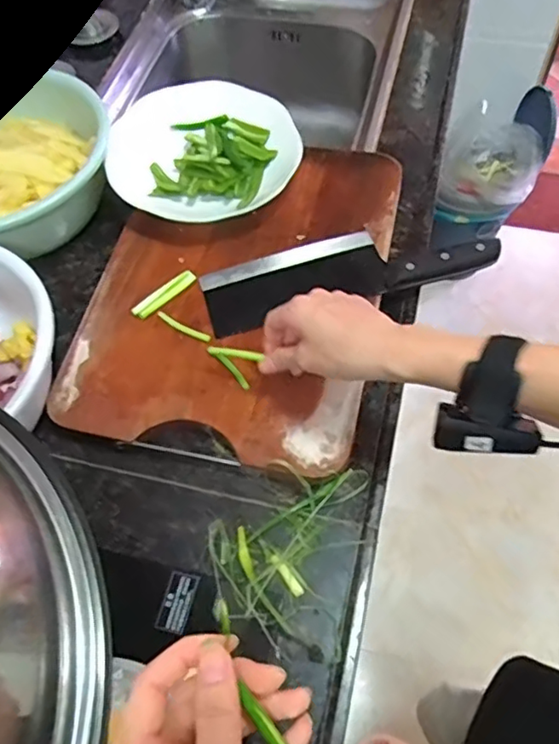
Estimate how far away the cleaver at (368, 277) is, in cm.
60.3
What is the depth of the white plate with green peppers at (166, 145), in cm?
67.1
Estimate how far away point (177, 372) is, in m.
0.599
